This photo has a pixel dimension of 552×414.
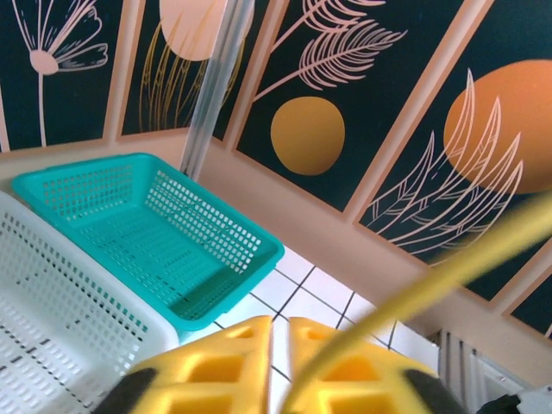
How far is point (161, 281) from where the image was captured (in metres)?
0.553

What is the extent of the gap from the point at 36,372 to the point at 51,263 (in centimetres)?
12.2

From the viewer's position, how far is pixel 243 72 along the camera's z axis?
2.582 feet

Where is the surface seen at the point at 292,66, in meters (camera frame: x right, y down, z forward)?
(0.040, -0.307, 0.735)

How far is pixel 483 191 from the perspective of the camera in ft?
2.108

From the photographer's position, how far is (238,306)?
0.577 m

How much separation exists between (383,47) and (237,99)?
34.4 centimetres

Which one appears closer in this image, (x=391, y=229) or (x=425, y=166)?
(x=425, y=166)

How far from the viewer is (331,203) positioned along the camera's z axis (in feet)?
2.584

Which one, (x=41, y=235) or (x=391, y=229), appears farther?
(x=391, y=229)

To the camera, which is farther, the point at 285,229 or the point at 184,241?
the point at 285,229

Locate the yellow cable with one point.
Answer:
[414, 297]

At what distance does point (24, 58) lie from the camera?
1.483 ft

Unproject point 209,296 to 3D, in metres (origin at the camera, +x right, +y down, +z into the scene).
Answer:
(-0.107, 0.144, 0.562)

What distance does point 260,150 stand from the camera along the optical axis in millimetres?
829

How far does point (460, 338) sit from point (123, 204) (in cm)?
76.2

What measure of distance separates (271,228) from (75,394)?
56.8 cm

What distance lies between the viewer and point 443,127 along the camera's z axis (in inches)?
25.26
